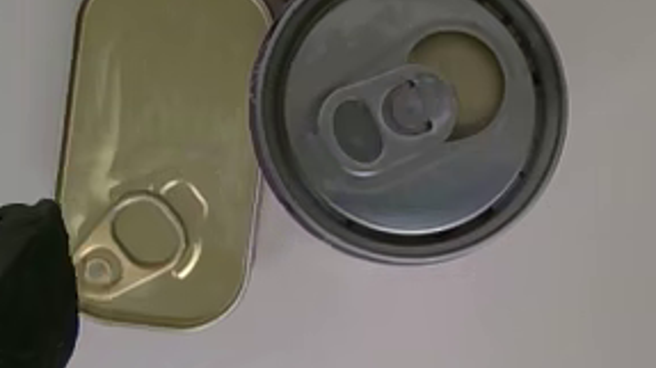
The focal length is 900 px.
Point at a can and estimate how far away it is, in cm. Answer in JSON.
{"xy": [312, 149], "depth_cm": 15.6}
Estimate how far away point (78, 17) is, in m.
0.247
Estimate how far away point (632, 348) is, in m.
0.322
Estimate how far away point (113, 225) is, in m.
0.251
